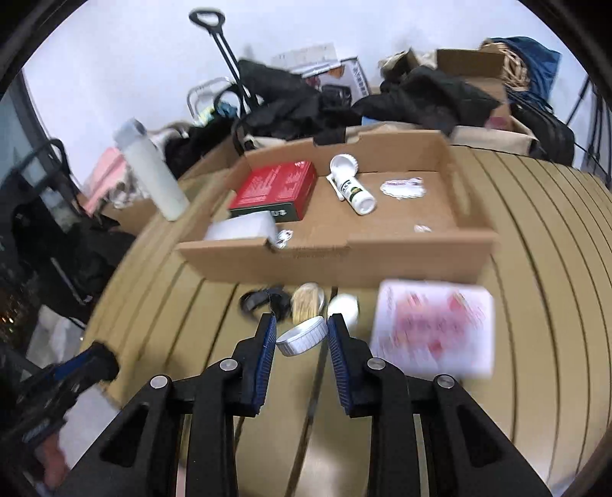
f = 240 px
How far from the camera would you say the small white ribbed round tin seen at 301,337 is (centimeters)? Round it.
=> Roughly 11 cm
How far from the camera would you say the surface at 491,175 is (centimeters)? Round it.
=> Roughly 27 cm
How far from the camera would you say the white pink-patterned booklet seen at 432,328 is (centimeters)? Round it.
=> Roughly 16 cm
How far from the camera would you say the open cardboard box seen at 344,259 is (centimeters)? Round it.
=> Roughly 19 cm
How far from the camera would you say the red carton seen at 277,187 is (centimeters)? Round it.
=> Roughly 31 cm
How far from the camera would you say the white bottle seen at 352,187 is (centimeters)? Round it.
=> Roughly 27 cm
